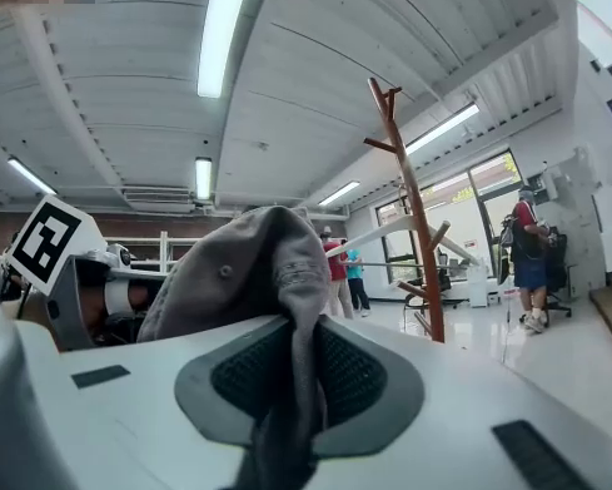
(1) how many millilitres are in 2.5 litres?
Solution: There are 2500 millilitres in 2.5 litres.
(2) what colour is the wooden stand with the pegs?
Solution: Reddish brown
(3) how far away is the spot at (x=327, y=138) from the camera in this shot
Answer in metres. Return JSON.
Solution: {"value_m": 2.29}
(4) Which is the closer of the two, the spot at (x=239, y=182) or the spot at (x=339, y=93)? Return JSON.
Solution: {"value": "spot at (x=339, y=93)"}
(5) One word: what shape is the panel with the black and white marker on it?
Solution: Square
(6) Next, the distance between the spot at (x=199, y=142) and the coat rack near (x=418, y=208). Answer in metres. Return JSON.
Solution: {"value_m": 2.61}
(7) Which has more distance from the camera: the coat rack near (x=418, y=208) or the spot at (x=199, y=142)? Return JSON.
Solution: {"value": "spot at (x=199, y=142)"}
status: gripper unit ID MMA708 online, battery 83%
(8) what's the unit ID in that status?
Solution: MMA708
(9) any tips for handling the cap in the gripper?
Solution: Grip gently, keep the fabric from snagging
